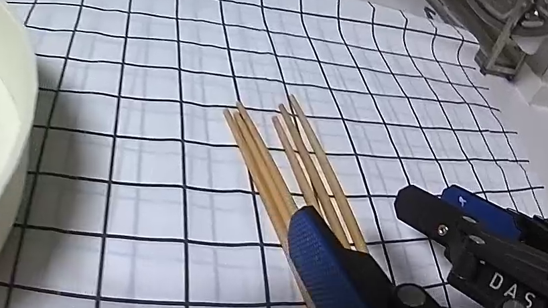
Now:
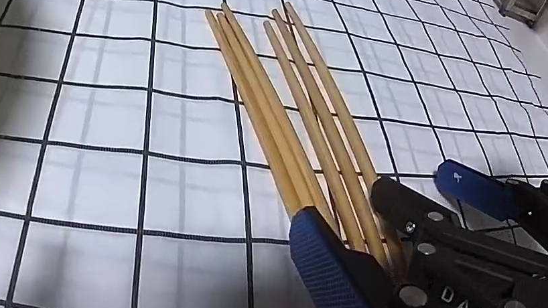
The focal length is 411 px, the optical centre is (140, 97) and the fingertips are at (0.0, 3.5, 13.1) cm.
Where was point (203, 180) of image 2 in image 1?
[232, 260]
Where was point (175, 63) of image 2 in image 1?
[202, 161]
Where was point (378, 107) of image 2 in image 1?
[368, 185]
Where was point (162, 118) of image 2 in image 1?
[196, 210]
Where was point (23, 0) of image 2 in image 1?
[66, 101]
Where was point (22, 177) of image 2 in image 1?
[89, 265]
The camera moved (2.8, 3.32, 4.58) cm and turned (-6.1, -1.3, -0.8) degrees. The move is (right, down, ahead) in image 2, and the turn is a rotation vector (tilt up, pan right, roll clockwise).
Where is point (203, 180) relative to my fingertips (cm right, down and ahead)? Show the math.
Same point in image 1: (232, 260)
Lens distortion: too large to triangulate
Estimated depth ≈ 18.1 cm
Right of the camera = (x - centre x) · depth / focal length = (203 - 140) · 18.1 / 411 = 2.8 cm
Down from the camera = (y - centre y) · depth / focal length = (180 - 97) · 18.1 / 411 = 3.7 cm
From the fingertips = (right, down, depth) - fingertips = (2.8, 3.7, 18.1) - (0.0, 3.5, 13.1) = (2.8, 0.2, 5.0) cm
Is that point where the fingertips would close? no
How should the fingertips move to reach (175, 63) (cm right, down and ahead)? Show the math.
Same point in image 1: (202, 161)
Lens distortion: small
Corrected for the turn = (202, 161) rotated by (6.1, 1.3, 0.8) degrees = (210, 118)
Disparity in y = 118 - 63 = 55 px
Pixels from centre = 118 - 97 = 21 px
Depth = (focal length · move down - pixels from centre · move ahead) / disparity = (411 · 3.32 - 21 · 4.58) / 55 = (1364.52 - 96.18) / 55 = 1268.34 / 55 = 23.1 cm
Right of the camera = (x - centre x) · depth / focal length = (175 - 140) · 23.1 / 411 = 2.0 cm
Down from the camera = (y - centre y) · depth / focal length = (63 - 97) · 23.1 / 411 = -1.9 cm
From the fingertips = (right, down, depth) - fingertips = (2.0, -1.9, 23.1) - (0.0, 3.5, 13.1) = (2.0, -5.4, 10.0) cm
Is that point where the fingertips would close? no
